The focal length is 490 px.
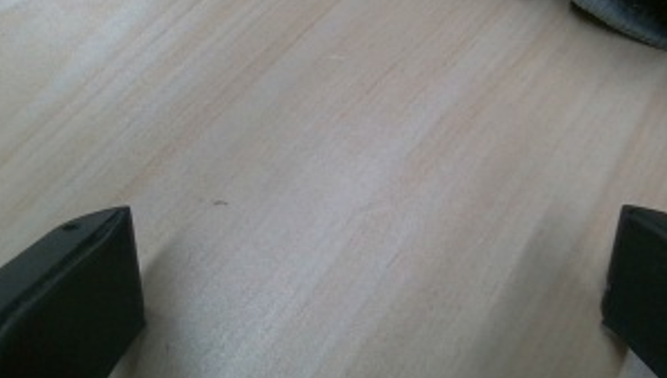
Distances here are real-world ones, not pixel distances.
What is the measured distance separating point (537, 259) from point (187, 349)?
2.92 inches

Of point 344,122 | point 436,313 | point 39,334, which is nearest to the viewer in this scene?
point 39,334

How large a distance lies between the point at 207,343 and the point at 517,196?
7.4cm

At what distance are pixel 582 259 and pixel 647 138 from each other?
0.127 ft

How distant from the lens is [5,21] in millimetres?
132

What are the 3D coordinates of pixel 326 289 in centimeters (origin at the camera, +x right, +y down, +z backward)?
(-0.1, 2.0, -10.0)

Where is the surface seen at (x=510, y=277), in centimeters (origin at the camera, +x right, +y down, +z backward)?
(3.7, 1.8, -10.2)

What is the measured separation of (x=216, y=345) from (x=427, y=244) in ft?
0.16

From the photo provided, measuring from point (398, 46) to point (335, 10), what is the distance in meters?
0.02

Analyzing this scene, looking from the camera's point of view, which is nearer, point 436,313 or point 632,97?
point 436,313

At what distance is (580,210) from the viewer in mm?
110

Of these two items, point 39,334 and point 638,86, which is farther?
point 638,86

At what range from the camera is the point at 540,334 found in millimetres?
97

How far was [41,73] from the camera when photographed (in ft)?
0.41

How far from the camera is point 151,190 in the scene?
109 millimetres

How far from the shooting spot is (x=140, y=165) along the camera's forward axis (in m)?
0.11

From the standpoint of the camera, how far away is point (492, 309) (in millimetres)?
99

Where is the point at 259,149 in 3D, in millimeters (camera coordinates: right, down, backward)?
(-18, -9, -115)

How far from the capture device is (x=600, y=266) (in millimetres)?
104

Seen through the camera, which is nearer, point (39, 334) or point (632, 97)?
point (39, 334)

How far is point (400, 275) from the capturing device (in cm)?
10.2

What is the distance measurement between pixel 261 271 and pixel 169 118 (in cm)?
4.6

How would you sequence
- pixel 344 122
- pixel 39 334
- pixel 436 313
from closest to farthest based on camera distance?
pixel 39 334 → pixel 436 313 → pixel 344 122
